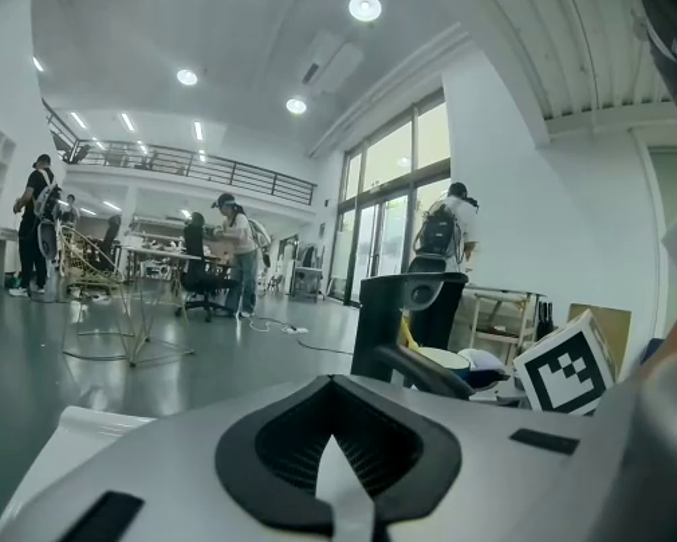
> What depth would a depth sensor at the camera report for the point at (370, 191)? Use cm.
438 centimetres.
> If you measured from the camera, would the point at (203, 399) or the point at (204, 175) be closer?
The point at (203, 399).
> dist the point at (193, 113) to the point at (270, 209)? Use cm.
354 centimetres.
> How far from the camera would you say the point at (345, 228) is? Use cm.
522 centimetres.
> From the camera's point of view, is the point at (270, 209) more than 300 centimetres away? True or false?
True.
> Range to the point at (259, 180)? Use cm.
530 centimetres.
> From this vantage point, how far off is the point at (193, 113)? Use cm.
393 centimetres.
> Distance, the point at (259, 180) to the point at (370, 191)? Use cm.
320 centimetres.
